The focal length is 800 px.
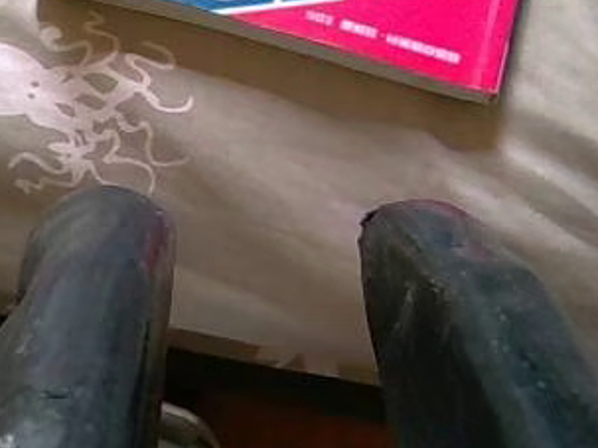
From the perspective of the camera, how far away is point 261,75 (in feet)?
0.761

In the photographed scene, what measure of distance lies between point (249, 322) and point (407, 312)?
0.182 meters

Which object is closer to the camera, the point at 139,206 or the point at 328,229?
the point at 139,206

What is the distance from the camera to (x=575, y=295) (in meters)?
0.250

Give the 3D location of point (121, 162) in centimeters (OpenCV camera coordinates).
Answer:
(-5.4, -1.8, 23.4)

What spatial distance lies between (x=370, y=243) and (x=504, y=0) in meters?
0.157

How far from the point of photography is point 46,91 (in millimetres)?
229

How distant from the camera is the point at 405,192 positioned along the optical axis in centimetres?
23.8

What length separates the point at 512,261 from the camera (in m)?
0.080

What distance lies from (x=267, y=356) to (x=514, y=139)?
0.353ft

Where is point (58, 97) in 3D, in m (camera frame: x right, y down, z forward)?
(-0.073, -0.038, 0.229)

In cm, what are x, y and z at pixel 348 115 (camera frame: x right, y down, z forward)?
(1.4, -3.2, 23.5)

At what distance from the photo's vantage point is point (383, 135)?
0.236 metres

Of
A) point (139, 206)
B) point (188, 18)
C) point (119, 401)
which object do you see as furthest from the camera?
point (188, 18)

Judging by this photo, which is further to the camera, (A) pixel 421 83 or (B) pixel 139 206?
(A) pixel 421 83

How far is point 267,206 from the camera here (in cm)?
23.9

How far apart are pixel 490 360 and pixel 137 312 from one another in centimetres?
3.0

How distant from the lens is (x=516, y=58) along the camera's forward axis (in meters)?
0.238

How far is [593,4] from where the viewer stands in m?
0.240

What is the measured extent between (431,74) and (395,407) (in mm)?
157

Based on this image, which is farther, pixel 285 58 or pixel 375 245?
pixel 285 58

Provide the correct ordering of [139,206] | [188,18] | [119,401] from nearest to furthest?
[119,401] < [139,206] < [188,18]

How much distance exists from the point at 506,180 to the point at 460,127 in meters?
0.021
